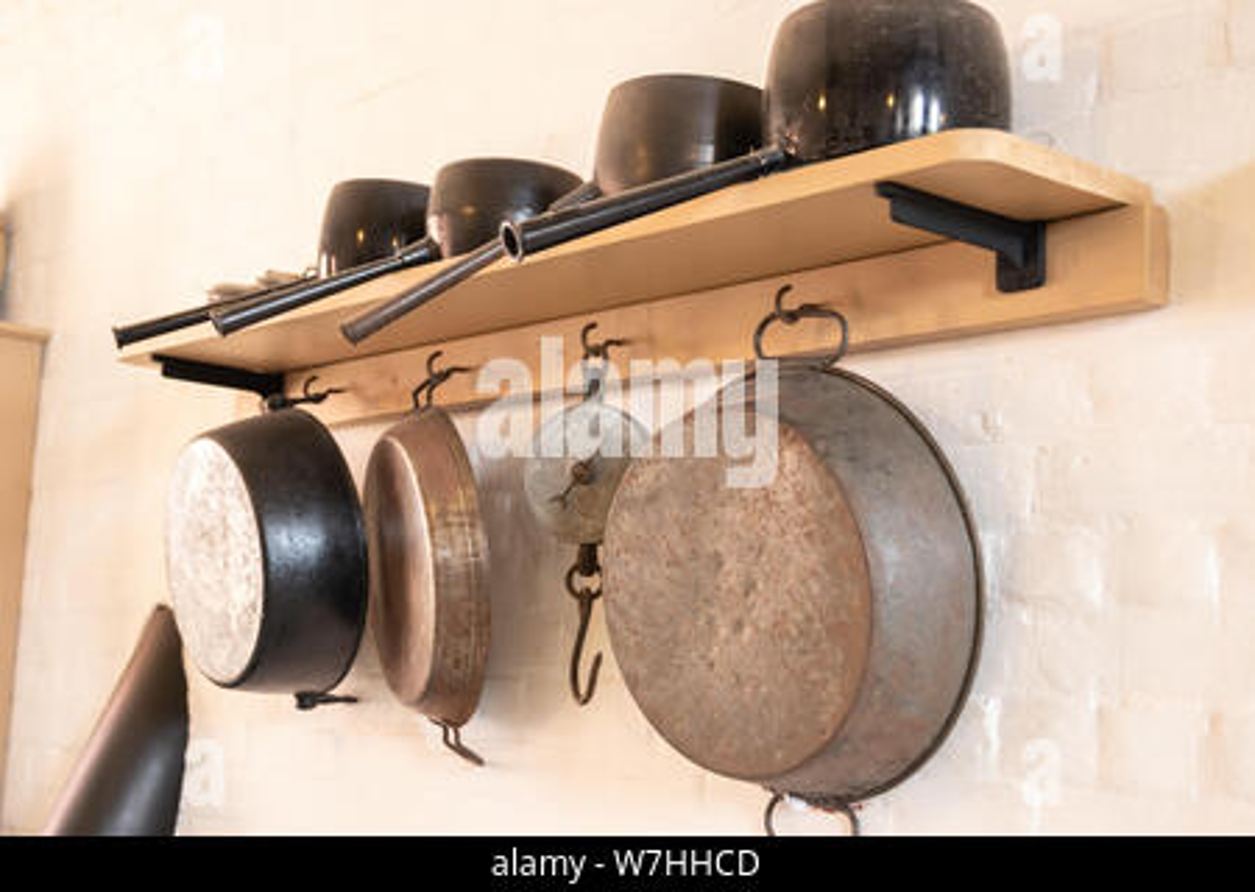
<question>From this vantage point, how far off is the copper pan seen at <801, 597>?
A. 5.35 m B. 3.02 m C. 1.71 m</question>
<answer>C.</answer>
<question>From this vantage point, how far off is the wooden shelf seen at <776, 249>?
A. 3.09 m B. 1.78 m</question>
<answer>B.</answer>
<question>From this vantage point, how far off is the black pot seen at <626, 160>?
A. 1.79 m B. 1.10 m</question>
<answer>A.</answer>
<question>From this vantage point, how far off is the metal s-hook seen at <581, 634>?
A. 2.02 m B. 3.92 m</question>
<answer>A.</answer>
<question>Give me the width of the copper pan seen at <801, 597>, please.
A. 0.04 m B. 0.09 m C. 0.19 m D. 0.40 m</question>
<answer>D.</answer>
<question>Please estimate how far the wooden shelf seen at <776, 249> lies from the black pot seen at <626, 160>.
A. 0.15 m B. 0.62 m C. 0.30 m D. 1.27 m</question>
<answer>A.</answer>
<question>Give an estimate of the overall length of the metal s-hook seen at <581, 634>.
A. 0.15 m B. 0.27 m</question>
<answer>A.</answer>
